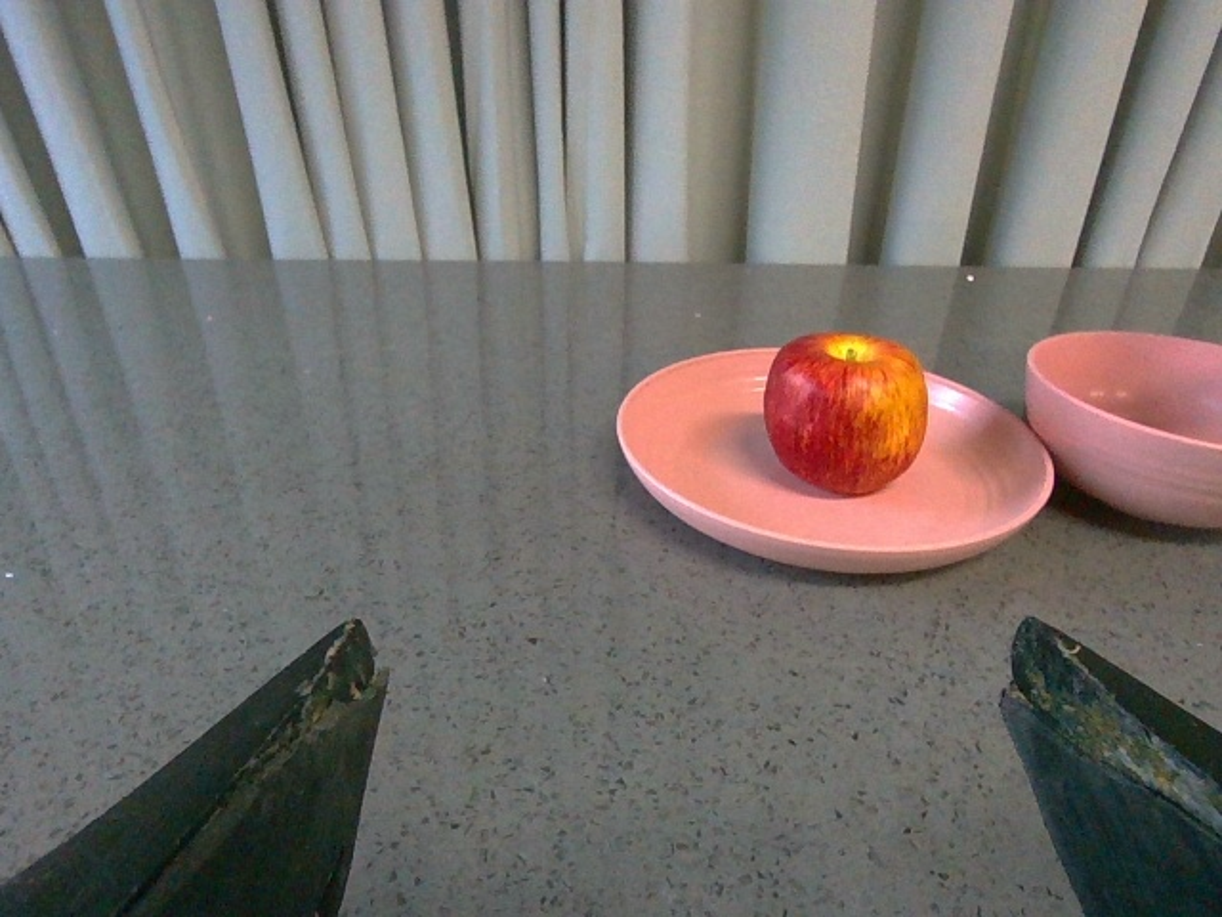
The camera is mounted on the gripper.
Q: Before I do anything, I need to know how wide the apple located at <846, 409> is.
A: 6.7cm
